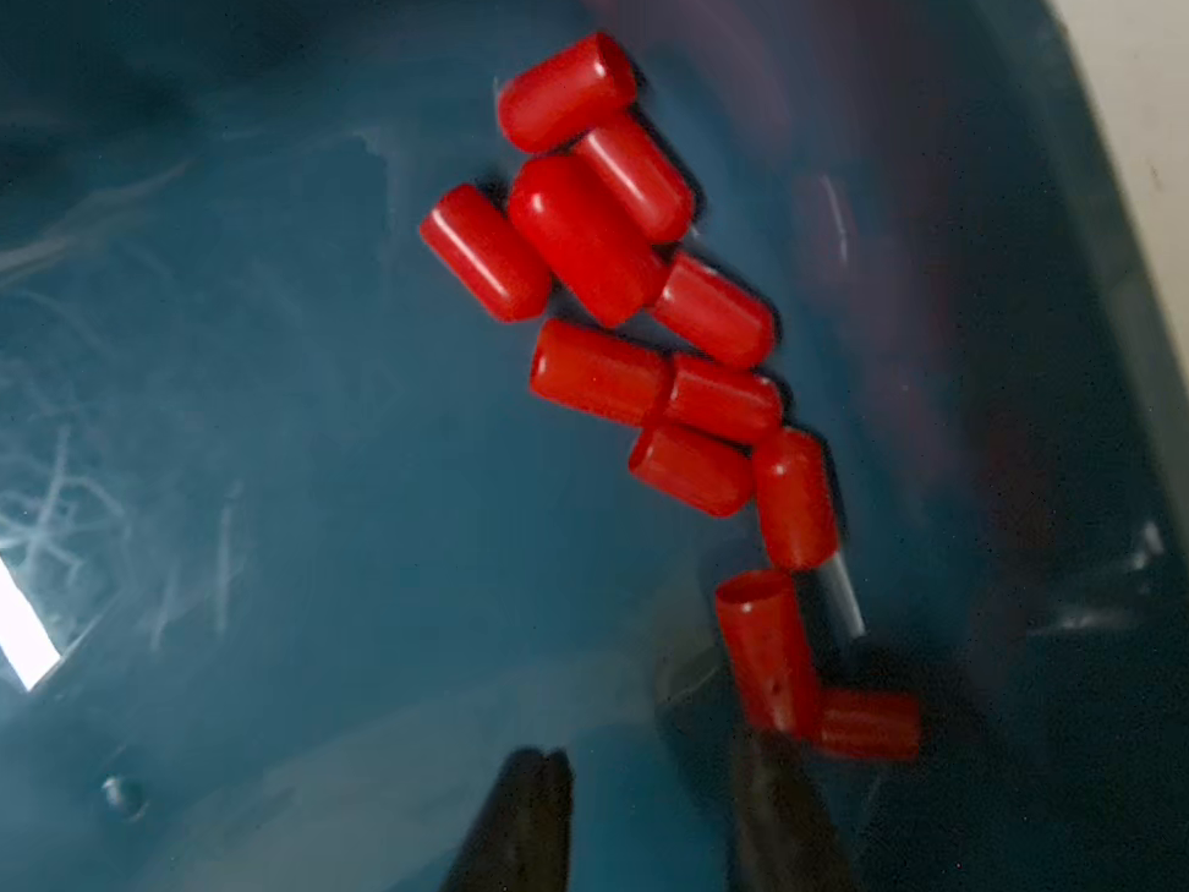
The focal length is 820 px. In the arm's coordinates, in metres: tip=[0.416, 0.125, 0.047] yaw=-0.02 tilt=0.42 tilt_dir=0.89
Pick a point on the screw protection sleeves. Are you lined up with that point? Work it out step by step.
Screw protection sleeves: at (609, 245)
Spot straight below the gripper: (569, 650)
Error right in the picture ≈ 0.004 m
Error up in the picture ≈ 0.058 m
Picture right, in the arm's axes = (cos(yaw), sin(yaw)) = (cos(-0.02), sin(-0.02)) = (1.000, -0.020)
Picture up, in the arm's axes = (-sin(yaw), cos(yaw)) = (0.020, 1.000)
Move = error right × picture right + error up × picture up = 0.004 × (1.000, -0.020) + 0.058 × (0.020, 1.000) = (0.005, 0.058) m
New position = tip + move = (0.416, 0.125) + (0.005, 0.058) = (0.421, 0.183) m
Length of the move = √(0.005² + 0.058²) = 0.058 m
Lined up (within 0.02 m)? 0.058 ≥ 0.02, so no
